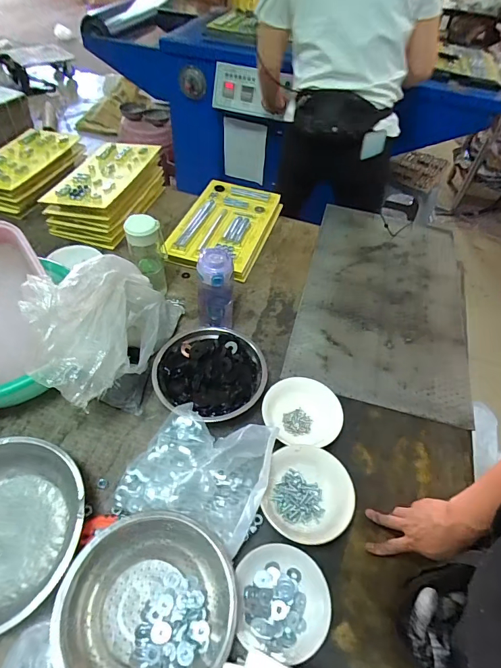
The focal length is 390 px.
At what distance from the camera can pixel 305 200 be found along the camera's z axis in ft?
4.545

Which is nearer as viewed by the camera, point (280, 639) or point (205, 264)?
point (280, 639)

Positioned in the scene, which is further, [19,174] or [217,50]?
[217,50]

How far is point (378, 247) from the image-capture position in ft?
3.650

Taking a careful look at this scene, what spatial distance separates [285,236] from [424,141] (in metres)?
0.798

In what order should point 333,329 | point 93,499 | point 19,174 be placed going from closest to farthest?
point 93,499
point 333,329
point 19,174

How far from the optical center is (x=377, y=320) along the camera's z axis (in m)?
0.935

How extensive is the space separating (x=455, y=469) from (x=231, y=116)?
1686 mm

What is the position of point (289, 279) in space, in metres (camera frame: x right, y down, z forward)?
(0.105, -0.145, 1.036)

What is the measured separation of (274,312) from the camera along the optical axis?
0.943 metres

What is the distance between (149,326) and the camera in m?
0.720

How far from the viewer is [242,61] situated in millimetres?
1630

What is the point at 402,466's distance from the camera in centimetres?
70.9

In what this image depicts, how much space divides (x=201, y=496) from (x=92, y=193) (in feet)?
2.669

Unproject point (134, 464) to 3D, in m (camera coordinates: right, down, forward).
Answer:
(-0.189, 0.213, 0.635)

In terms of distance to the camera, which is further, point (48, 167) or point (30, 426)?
point (48, 167)

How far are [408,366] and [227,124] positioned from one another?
1.520 meters

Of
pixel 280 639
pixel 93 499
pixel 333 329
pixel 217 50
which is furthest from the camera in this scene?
pixel 217 50

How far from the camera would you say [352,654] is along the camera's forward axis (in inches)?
20.87

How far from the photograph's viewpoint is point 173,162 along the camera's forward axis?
2.570m

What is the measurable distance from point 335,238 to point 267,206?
226 millimetres

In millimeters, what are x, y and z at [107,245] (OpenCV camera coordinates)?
(-392, -243, 1068)

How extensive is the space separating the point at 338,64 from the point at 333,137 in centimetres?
18.5
